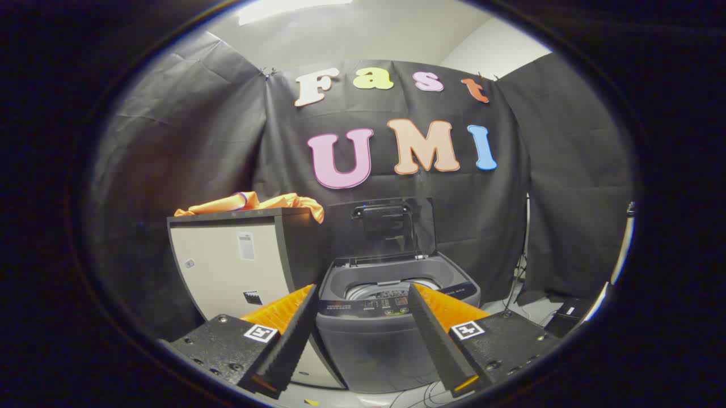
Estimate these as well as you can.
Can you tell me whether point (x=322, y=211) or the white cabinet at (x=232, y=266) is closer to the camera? Looks like the white cabinet at (x=232, y=266).
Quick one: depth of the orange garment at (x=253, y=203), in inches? Roughly 13.0 inches from the viewpoint.
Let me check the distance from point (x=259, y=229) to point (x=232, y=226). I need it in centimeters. 6.7 centimeters
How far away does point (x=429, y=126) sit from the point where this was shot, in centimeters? Somewhere near 80.8 centimeters.
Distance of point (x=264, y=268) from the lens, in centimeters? It's 30.0 centimeters away.
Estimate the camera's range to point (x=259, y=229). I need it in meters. 0.291 meters.
